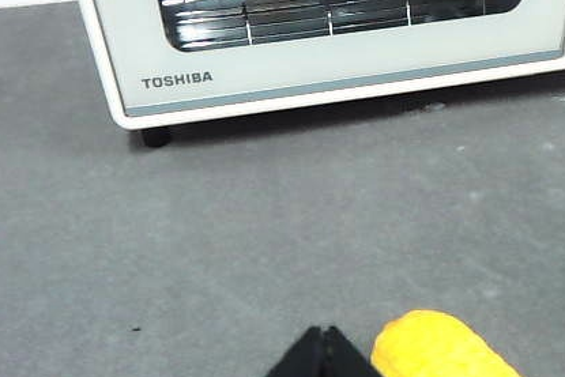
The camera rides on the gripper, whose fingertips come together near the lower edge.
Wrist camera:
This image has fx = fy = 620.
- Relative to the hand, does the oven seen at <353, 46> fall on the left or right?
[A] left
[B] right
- [B]
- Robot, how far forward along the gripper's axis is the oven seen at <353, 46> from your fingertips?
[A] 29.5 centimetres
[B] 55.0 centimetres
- [A]
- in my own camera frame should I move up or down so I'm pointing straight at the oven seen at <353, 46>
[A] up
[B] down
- [A]
